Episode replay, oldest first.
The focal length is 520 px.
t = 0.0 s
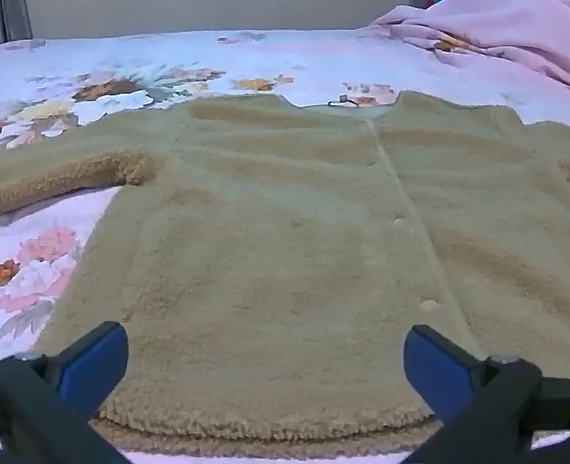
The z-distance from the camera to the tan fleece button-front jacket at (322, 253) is 13.8 inches.
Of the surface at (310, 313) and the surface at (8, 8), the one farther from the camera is the surface at (8, 8).
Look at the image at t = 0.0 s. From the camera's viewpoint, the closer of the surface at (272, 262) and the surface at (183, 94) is the surface at (272, 262).
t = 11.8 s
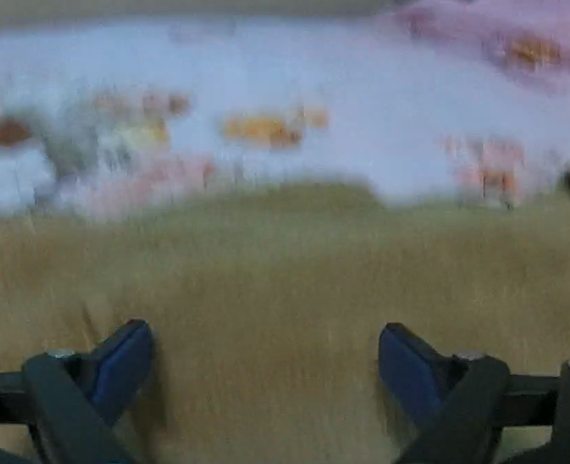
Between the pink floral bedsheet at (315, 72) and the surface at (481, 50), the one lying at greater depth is the surface at (481, 50).
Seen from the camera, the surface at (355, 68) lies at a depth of 24.9 inches.
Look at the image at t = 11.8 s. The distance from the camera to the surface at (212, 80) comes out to 21.8 inches.
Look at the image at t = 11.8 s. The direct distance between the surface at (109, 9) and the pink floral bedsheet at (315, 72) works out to 44.1 inches.
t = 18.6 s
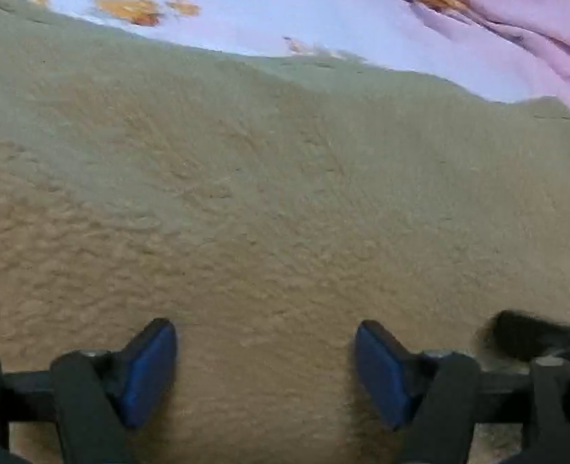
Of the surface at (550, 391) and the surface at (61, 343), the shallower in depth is the surface at (550, 391).
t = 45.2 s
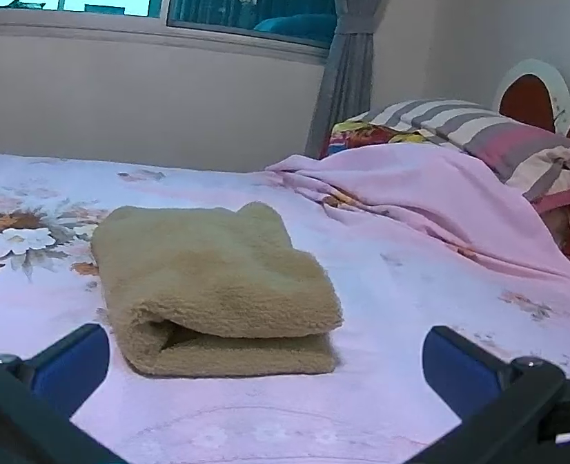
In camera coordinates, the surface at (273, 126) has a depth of 84.8 inches.
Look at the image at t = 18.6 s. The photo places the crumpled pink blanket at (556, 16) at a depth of 23.1 inches.
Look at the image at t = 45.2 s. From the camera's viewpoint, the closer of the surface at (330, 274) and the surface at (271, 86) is the surface at (330, 274).
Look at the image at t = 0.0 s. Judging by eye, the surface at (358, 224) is 15.1 inches from the camera.
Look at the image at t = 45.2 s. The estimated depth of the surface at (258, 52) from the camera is 81.3 inches.
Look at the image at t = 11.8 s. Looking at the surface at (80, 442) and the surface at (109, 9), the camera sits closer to the surface at (80, 442).
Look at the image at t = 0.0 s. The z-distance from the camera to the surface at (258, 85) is 32.6 inches.
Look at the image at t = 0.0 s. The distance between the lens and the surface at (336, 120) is 23.3 inches.
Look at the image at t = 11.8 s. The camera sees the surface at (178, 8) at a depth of 58.0 inches.
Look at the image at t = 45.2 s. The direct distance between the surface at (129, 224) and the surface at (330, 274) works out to 13.1 inches.
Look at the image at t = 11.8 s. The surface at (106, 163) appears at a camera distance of 14.2 inches.
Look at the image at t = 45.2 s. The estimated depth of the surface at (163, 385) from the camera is 19.3 inches.
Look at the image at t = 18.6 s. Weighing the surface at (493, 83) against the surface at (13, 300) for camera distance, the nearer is the surface at (13, 300).
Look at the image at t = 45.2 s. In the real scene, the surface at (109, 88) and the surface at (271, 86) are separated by 26.4 inches, point to point.
